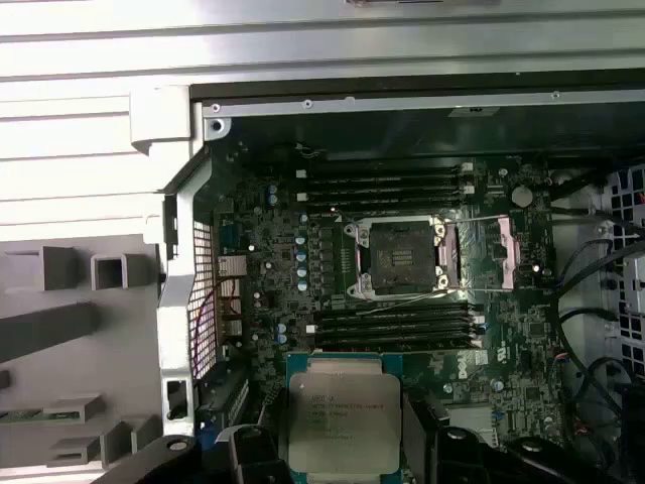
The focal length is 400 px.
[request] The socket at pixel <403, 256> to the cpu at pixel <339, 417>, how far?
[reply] Around 23.5cm
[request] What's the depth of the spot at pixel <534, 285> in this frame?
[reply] Around 30.3cm
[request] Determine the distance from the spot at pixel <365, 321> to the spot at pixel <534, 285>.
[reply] Around 14.1cm
